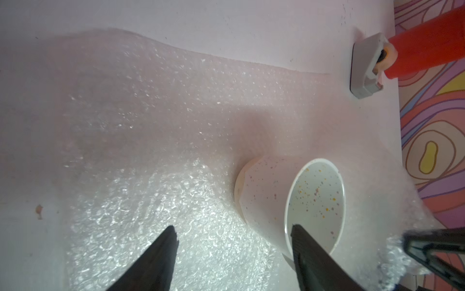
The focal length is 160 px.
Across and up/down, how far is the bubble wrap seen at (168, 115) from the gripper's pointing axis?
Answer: Left 6.7 cm; up 3.5 cm
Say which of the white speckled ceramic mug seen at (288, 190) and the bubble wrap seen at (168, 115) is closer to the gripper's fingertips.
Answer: The white speckled ceramic mug
